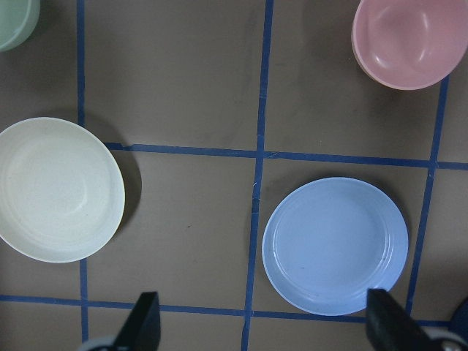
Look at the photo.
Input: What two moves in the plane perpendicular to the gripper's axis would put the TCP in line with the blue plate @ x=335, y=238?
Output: To center the blue plate @ x=335, y=238 on the tool axis, the gripper moves 130 mm to the right and 68 mm down.
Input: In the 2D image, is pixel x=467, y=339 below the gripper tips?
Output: Yes.
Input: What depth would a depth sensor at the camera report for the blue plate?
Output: From where the picture was taken, the blue plate is about 488 mm away.
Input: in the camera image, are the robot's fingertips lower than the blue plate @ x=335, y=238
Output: Yes.
